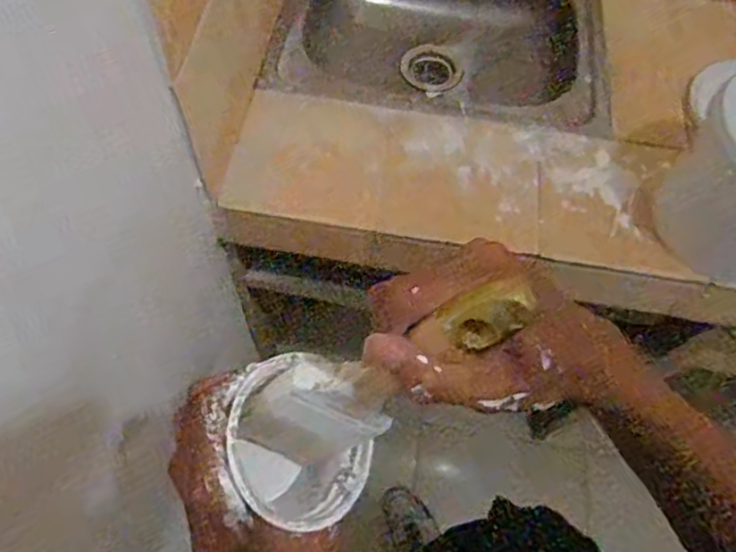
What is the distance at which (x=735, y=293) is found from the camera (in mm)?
749

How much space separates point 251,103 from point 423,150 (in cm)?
24.7

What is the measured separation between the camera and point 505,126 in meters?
0.805

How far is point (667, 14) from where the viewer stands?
1.005 m

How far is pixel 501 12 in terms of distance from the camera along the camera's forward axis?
0.967 m

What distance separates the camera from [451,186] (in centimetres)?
77.4

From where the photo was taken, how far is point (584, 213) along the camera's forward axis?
774 millimetres

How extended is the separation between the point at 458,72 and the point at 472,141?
0.951ft

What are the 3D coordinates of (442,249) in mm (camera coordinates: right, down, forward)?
(89, -33, 740)

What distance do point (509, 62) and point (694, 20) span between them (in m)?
0.313

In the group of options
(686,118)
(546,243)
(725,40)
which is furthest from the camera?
(725,40)

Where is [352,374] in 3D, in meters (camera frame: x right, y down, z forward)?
(-0.008, 0.047, 0.309)

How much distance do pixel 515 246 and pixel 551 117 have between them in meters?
0.199

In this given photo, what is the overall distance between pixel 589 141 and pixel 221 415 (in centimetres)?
65.8

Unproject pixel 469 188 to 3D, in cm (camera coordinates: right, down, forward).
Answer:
(12.8, -11.3, 77.5)

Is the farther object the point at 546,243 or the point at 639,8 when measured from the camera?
the point at 639,8

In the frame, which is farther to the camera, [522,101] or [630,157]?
[522,101]

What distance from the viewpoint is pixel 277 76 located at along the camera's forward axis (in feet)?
2.786

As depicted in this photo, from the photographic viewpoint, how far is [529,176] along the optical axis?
789 millimetres

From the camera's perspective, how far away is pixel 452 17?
100.9cm

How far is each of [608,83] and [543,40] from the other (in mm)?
139

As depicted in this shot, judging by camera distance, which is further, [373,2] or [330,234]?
[373,2]

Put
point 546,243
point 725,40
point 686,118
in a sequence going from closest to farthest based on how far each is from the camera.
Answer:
point 546,243, point 686,118, point 725,40
